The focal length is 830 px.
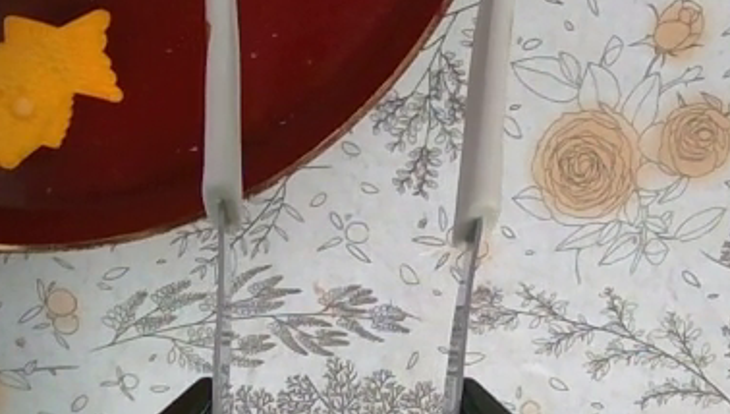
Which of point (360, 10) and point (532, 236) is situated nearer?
point (360, 10)

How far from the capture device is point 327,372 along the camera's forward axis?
0.981 ft

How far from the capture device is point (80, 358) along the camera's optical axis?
0.290 m

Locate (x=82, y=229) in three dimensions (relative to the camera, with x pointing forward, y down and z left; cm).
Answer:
(26.4, 0.7, 9.0)

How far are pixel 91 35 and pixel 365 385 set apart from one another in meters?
0.151

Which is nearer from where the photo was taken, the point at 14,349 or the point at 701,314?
the point at 14,349

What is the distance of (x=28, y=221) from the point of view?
26.8cm

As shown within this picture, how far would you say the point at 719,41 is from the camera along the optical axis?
0.298 meters

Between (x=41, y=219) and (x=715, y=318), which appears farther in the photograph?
(x=715, y=318)

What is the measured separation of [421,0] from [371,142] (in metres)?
0.051

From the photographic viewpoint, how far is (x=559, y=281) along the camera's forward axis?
303mm

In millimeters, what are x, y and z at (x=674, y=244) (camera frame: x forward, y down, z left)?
(305, 14, -114)

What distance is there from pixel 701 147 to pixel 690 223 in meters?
0.027

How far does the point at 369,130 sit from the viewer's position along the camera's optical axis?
0.290 meters

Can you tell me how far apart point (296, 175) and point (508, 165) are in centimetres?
7.5

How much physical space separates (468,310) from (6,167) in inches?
6.39

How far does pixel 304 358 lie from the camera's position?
0.298 meters

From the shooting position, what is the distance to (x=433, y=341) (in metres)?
0.301

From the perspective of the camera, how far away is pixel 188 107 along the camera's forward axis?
0.280 m

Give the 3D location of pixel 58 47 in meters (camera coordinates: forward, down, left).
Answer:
(0.261, -0.049, 0.095)

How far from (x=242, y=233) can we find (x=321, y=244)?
0.092 feet
